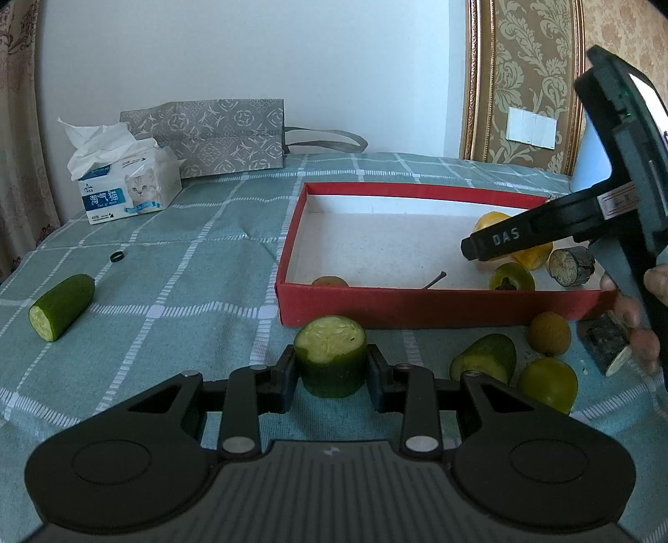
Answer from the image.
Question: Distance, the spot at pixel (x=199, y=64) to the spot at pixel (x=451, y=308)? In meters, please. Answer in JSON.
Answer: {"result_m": 0.798}

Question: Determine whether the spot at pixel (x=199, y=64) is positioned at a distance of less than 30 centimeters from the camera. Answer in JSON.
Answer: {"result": false}

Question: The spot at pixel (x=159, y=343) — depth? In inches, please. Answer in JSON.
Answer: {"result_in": 7.0}

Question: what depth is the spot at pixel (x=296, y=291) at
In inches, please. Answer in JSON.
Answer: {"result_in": 6.8}

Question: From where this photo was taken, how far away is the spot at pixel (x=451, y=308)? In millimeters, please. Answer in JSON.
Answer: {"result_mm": 179}

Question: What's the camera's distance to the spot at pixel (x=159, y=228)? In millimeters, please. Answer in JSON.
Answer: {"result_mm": 315}

